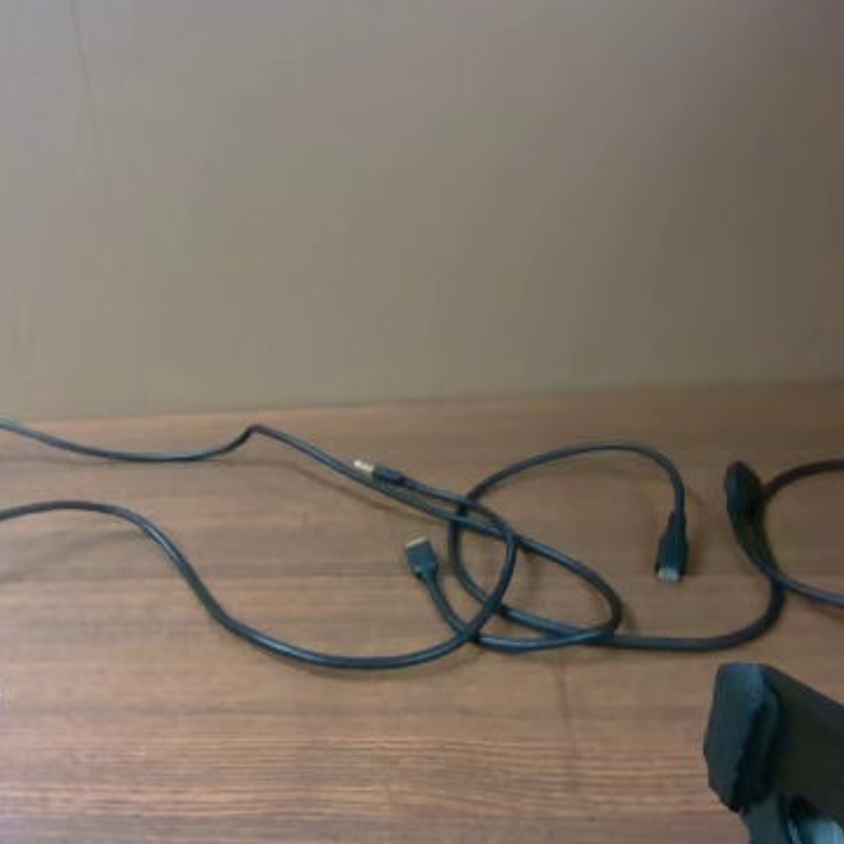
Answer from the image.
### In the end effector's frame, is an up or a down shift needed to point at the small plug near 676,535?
Down.

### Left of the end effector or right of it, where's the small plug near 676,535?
Right.

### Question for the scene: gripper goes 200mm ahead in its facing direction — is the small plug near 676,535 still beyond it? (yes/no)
Yes.

